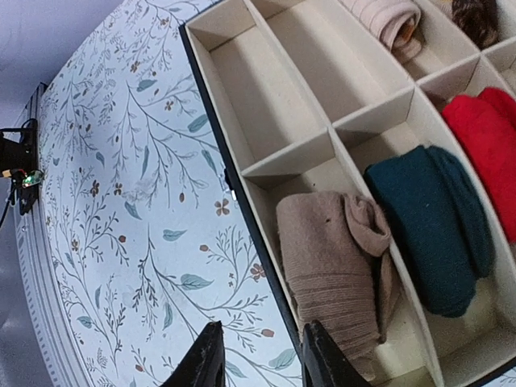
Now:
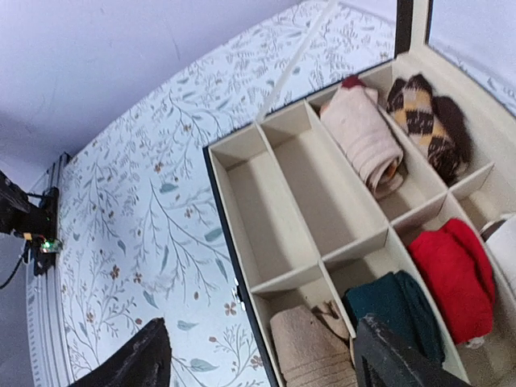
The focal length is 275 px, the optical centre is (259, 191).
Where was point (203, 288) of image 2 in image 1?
[189, 186]
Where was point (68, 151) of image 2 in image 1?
[45, 81]
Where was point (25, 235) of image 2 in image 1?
[4, 172]
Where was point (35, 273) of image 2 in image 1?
[22, 212]
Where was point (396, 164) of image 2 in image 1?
[413, 24]
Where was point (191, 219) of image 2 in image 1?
[172, 111]
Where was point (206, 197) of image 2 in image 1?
[188, 84]
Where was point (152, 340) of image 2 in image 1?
on the gripper
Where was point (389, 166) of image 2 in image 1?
[405, 24]
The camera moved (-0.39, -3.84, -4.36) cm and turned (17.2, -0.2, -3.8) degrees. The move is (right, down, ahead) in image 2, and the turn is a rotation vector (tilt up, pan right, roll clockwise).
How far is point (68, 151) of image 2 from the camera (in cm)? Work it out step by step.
Match in image 1: (45, 81)
Lens distortion: too large to triangulate
Estimated depth: about 57.5 cm
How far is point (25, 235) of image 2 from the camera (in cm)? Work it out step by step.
Match in image 1: (4, 172)
Lens distortion: too large to triangulate
Estimated depth: about 37.2 cm
